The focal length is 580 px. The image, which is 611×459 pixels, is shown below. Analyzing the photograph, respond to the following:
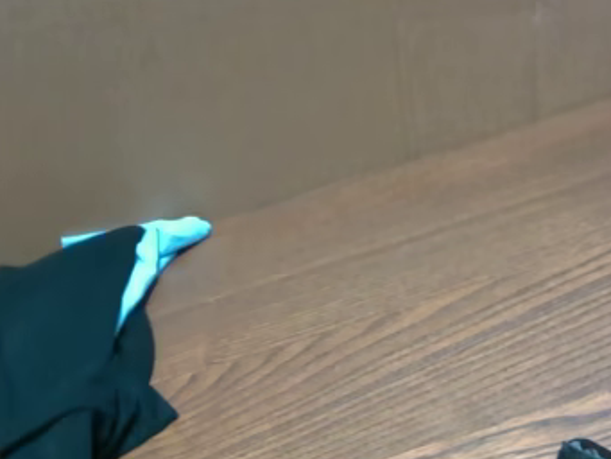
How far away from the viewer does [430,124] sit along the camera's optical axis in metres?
0.62

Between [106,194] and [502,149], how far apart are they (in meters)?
0.40

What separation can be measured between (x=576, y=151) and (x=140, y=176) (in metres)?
0.42

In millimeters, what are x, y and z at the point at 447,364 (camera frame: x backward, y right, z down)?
(-350, 85, 81)

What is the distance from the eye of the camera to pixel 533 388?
319mm

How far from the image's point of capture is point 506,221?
478 millimetres

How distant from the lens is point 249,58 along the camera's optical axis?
54.9 cm

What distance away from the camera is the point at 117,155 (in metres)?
0.56

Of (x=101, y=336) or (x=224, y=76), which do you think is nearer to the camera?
(x=101, y=336)

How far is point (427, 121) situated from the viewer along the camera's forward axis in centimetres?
62.2

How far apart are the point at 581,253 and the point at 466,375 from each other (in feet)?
0.47

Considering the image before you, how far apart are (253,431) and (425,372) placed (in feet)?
0.35

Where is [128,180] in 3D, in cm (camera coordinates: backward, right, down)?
(-58.1, -17.9, -4.9)

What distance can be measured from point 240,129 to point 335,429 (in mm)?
341

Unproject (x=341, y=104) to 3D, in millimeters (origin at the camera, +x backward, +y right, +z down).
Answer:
(-591, 35, -124)

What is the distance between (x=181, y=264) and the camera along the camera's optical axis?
0.55 metres

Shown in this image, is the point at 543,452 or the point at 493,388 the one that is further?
the point at 493,388

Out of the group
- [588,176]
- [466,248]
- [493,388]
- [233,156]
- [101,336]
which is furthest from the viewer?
[233,156]

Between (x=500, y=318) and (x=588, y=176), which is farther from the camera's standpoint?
(x=588, y=176)

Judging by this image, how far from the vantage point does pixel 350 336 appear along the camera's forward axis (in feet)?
1.30

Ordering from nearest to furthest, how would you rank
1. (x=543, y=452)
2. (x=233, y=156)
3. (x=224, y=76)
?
(x=543, y=452) → (x=224, y=76) → (x=233, y=156)

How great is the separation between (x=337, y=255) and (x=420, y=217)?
0.272 feet

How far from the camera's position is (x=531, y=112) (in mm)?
645
